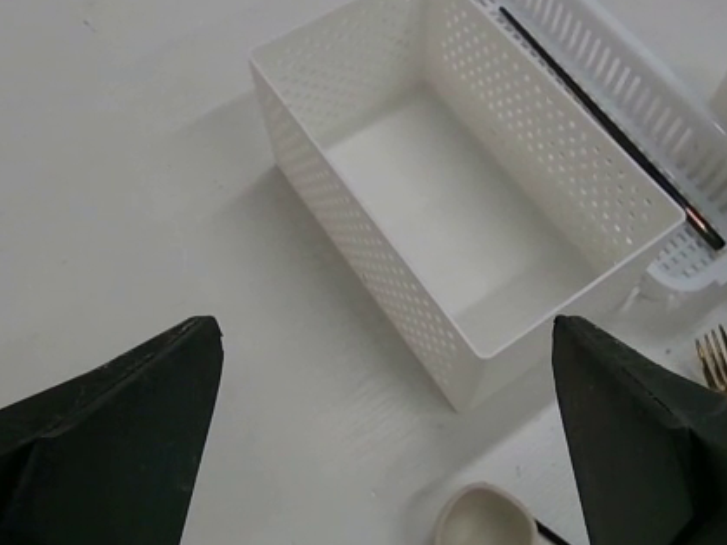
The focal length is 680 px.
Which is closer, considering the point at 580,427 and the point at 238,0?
the point at 580,427

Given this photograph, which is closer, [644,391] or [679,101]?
[644,391]

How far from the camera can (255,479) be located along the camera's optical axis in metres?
0.353

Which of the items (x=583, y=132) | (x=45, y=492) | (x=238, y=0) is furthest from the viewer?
(x=238, y=0)

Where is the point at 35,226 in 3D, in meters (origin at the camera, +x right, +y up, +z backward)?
(-0.197, 0.028, -0.419)

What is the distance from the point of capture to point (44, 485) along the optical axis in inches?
3.23

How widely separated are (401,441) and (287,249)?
13.1 centimetres

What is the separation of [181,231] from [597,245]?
24.4 centimetres

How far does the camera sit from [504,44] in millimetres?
353

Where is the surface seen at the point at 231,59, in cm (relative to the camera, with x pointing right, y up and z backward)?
(-9.0, 14.6, -47.0)

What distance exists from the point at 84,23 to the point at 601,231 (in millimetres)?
383

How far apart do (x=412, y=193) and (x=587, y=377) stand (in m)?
0.306

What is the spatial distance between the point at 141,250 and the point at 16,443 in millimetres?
342

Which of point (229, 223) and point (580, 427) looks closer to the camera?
point (580, 427)

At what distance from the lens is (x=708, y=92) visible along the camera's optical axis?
0.446 metres

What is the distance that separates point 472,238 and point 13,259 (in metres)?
0.272

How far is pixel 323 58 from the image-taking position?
376mm

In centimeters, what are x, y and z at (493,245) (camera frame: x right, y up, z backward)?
(7.8, 1.6, -40.0)

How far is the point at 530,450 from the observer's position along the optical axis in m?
0.353

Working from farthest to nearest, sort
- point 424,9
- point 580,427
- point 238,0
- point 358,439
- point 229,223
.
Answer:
point 238,0 > point 229,223 > point 424,9 > point 358,439 > point 580,427

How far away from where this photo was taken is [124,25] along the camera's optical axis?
486 millimetres

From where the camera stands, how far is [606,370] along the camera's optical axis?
0.107 meters

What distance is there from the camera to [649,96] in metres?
0.412
